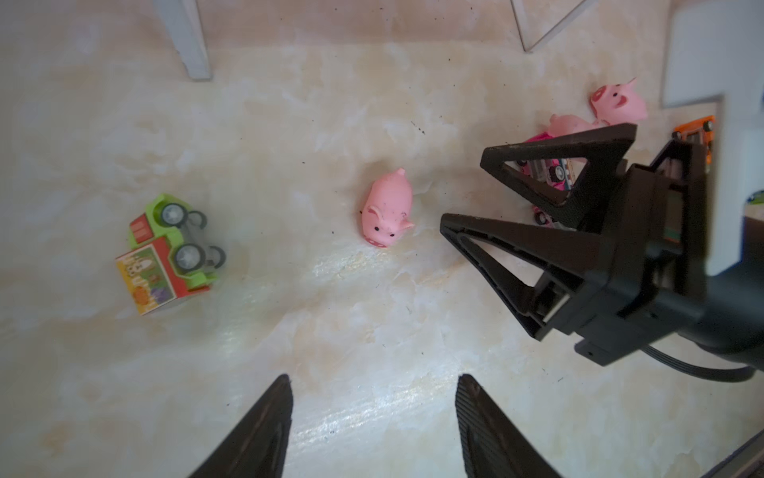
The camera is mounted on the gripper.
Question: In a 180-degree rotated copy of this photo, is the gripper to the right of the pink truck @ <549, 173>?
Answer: Yes

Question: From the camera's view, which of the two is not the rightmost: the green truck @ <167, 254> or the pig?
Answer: The green truck

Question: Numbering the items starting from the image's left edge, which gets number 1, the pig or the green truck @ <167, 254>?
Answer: The green truck

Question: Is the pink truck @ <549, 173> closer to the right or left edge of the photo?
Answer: Right

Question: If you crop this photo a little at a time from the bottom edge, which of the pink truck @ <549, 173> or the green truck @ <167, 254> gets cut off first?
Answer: The green truck

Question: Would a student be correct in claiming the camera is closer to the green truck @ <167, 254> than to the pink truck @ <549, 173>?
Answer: Yes

